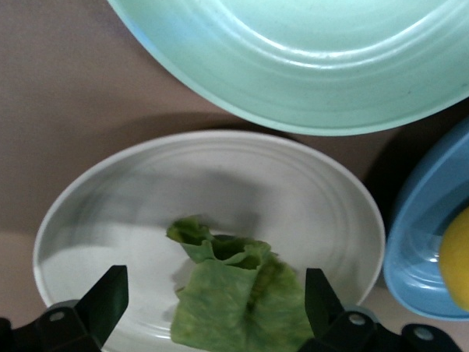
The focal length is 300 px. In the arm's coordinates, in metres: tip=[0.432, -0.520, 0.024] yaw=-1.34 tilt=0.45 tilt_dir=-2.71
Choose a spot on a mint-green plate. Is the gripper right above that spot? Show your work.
Mint-green plate: at (315, 56)
Going straight down, the gripper lands at: (216, 263)
Offset right in the image: about 0.050 m
Offset up in the image: about 0.112 m
Image right, in the arm's axes = (cos(yaw), sin(yaw)) = (cos(-1.34), sin(-1.34)) = (0.229, -0.973)
Image up, in the arm's axes = (-sin(yaw), cos(yaw)) = (0.973, 0.229)
Move = offset right * image right + offset up * image up = 0.050 * (0.229, -0.973) + 0.112 * (0.973, 0.229) = (0.120, -0.023) m
Target = tip + move = (0.432, -0.520) + (0.120, -0.023) = (0.552, -0.543) m
Length of the move = sqrt(0.120^2 + (-0.023)^2) = 0.122 m
Lined up (within 0.02 m)? 0.122 >= 0.02, so no
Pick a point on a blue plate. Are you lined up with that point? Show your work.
Blue plate: at (446, 182)
Going straight down, the gripper lands at: (216, 263)
Offset right in the image: about 0.138 m
Offset up in the image: about 0.037 m
Image right, in the arm's axes = (cos(yaw), sin(yaw)) = (cos(-1.34), sin(-1.34)) = (0.229, -0.973)
Image up, in the arm's axes = (-sin(yaw), cos(yaw)) = (0.973, 0.229)
Move = offset right * image right + offset up * image up = 0.138 * (0.229, -0.973) + 0.037 * (0.973, 0.229) = (0.068, -0.126) m
Target = tip + move = (0.432, -0.520) + (0.068, -0.126) = (0.500, -0.646) m
Length of the move = sqrt(0.068^2 + (-0.126)^2) = 0.143 m
Lined up (within 0.02 m)? 0.143 >= 0.02, so no
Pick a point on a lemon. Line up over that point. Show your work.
Lemon: at (461, 248)
Going straight down, the gripper lands at: (216, 263)
Offset right in the image: about 0.146 m
Offset up in the image: about 0.002 m
Image right, in the arm's axes = (cos(yaw), sin(yaw)) = (cos(-1.34), sin(-1.34)) = (0.229, -0.973)
Image up, in the arm's axes = (-sin(yaw), cos(yaw)) = (0.973, 0.229)
Move = offset right * image right + offset up * image up = 0.146 * (0.229, -0.973) + 0.002 * (0.973, 0.229) = (0.035, -0.142) m
Target = tip + move = (0.432, -0.520) + (0.035, -0.142) = (0.467, -0.662) m
Length of the move = sqrt(0.035^2 + (-0.142)^2) = 0.146 m
Already lined up (within 0.02 m)? 0.146 >= 0.02, so no
